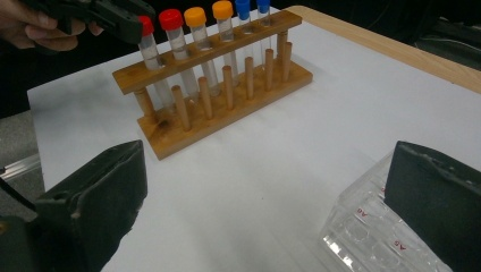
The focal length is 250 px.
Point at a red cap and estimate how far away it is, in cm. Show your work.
Position in the image: (170, 19)
Edges: (160, 23), (181, 16)
Apparent size = √((181 − 160)² + (23 − 16)²) = 22 px
Physical size ≈ 2.1 cm
Depth = focal length × physical size / apparent size = 250 × 2.1 / 22 = 23.9 cm
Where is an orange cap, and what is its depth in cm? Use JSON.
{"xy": [194, 14], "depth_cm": 24.9}
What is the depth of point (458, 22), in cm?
168.0
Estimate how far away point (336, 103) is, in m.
0.329
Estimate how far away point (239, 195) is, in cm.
24.5
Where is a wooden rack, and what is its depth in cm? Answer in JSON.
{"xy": [174, 130], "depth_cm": 29.3}
